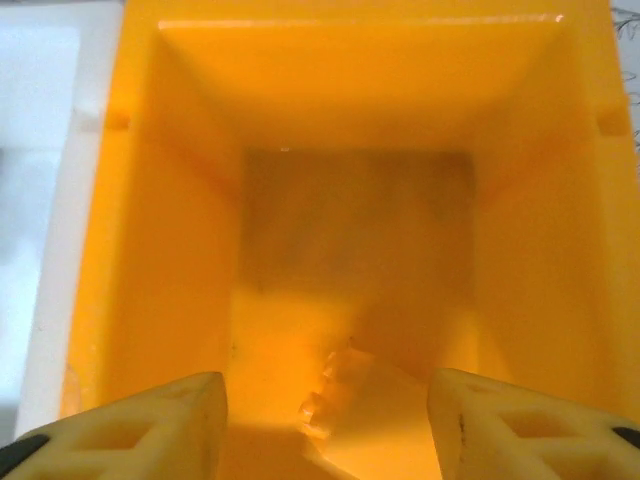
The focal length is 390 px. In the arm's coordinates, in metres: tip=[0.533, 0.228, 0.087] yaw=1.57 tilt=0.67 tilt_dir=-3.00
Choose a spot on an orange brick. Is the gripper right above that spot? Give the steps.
Orange brick: at (375, 420)
Spot straight below the gripper: (340, 370)
Gap right in the image ≈ 0.011 m
Gap up in the image ≈ -0.014 m
Image right, in the arm's axes = (cos(yaw), sin(yaw)) = (cos(1.57), sin(1.57)) = (0.001, 1.000)
Image up, in the arm's axes = (-sin(yaw), cos(yaw)) = (-1.000, 0.001)
Move = gap right · image right + gap up · image up = 0.011 · (0.001, 1.000) + (-0.014) · (-1.000, 0.001) = (0.014, 0.011) m
Goal = tip + move = (0.533, 0.228) + (0.014, 0.011) = (0.547, 0.239) m
Distance to move = √(0.014² + 0.011²) = 0.018 m
Lined up (within 0.02 m)? 0.018 < 0.02, so yes
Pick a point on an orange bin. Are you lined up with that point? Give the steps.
Orange bin: at (350, 90)
Spot straight below the gripper: (340, 370)
Gap right in the image ≈ 0.007 m
Gap up in the image ≈ 0.085 m
Image right, in the arm's axes = (cos(yaw), sin(yaw)) = (cos(1.57), sin(1.57)) = (0.001, 1.000)
Image up, in the arm's axes = (-sin(yaw), cos(yaw)) = (-1.000, 0.001)
Move = gap right · image right + gap up · image up = 0.007 · (0.001, 1.000) + 0.085 · (-1.000, 0.001) = (-0.085, 0.007) m
Goal = tip + move = (0.533, 0.228) + (-0.085, 0.007) = (0.448, 0.235) m
Distance to move = √((-0.085)² + 0.007²) = 0.085 m
Lined up (within 0.02 m)? 0.085 ≥ 0.02, so no
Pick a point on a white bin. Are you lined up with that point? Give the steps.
White bin: at (40, 199)
Spot straight below the gripper: (340, 370)
Gap right in the image ≈ -0.140 m
Gap up in the image ≈ 0.075 m
Image right, in the arm's axes = (cos(yaw), sin(yaw)) = (cos(1.57), sin(1.57)) = (0.001, 1.000)
Image up, in the arm's axes = (-sin(yaw), cos(yaw)) = (-1.000, 0.001)
Move = gap right · image right + gap up · image up = -0.140 · (0.001, 1.000) + 0.075 · (-1.000, 0.001) = (-0.075, -0.140) m
Goal = tip + move = (0.533, 0.228) + (-0.075, -0.140) = (0.458, 0.088) m
Distance to move = √((-0.075)² + (-0.140)²) = 0.159 m
Lined up (within 0.02 m)? 0.159 ≥ 0.02, so no
